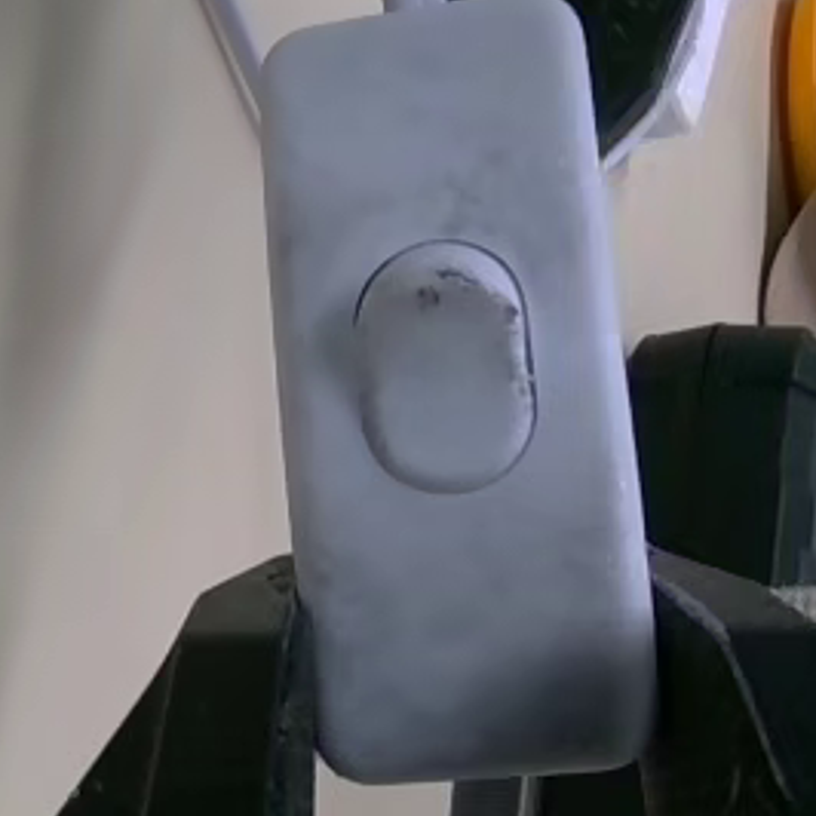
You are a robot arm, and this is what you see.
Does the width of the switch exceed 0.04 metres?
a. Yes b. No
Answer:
b
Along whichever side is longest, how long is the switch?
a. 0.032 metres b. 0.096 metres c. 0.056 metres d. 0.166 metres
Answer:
c
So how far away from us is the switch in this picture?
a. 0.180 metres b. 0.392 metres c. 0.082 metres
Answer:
c
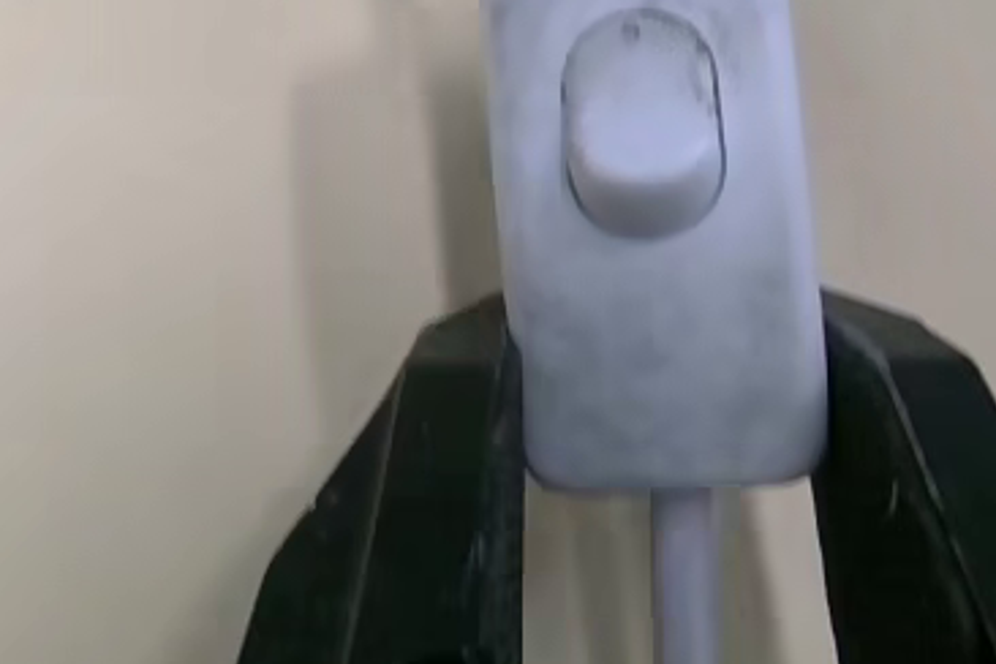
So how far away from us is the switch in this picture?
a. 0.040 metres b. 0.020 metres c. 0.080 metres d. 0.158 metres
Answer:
c
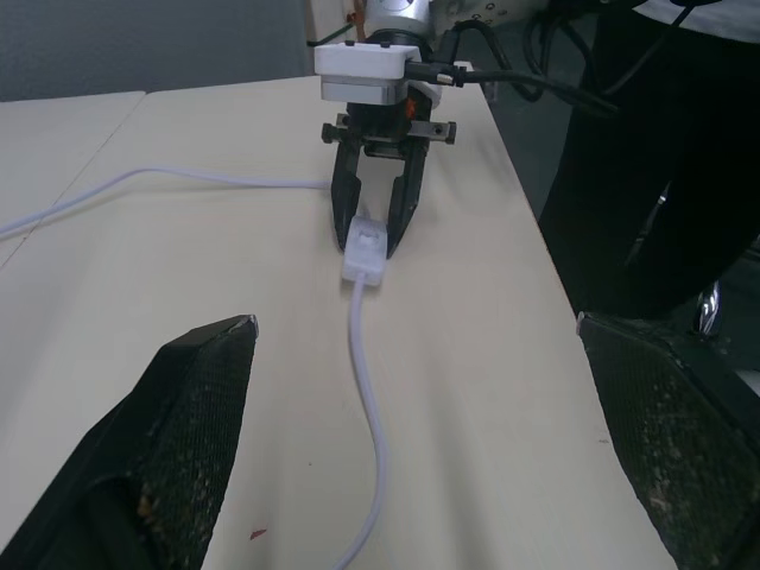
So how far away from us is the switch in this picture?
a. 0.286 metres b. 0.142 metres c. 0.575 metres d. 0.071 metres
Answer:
a
